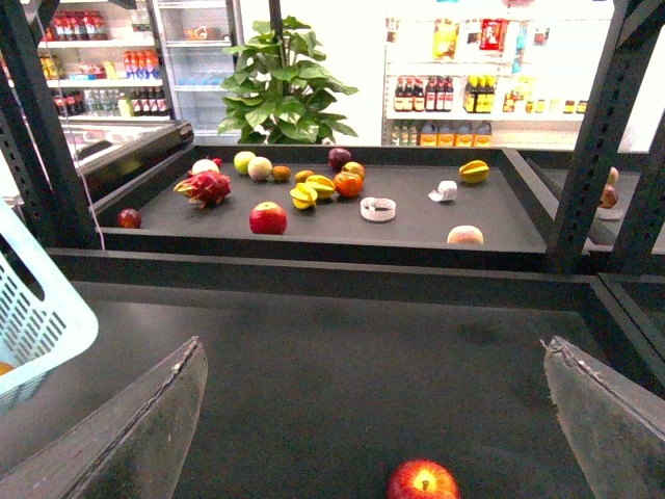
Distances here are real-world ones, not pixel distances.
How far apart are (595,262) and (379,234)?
472 mm

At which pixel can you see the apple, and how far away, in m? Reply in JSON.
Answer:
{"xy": [423, 481], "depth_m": 0.432}

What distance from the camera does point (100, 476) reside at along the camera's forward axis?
0.062 meters

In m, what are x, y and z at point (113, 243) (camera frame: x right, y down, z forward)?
(-0.509, -0.024, 0.956)

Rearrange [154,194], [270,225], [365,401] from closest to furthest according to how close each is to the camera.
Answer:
[365,401] → [270,225] → [154,194]

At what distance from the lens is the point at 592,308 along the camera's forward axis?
0.718m

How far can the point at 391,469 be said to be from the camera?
51.4 cm

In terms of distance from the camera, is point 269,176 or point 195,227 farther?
point 269,176

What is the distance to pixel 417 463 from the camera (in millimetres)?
457

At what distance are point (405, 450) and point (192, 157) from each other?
1.388m

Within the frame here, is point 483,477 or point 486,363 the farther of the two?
point 486,363

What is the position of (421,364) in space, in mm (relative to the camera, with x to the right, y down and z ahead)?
(143, 178, 668)

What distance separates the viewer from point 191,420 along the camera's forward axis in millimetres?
89

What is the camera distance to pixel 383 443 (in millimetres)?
547

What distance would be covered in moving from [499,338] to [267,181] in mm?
948

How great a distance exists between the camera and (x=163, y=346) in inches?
28.02

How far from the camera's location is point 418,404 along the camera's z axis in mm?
600

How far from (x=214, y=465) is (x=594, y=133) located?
73.9cm
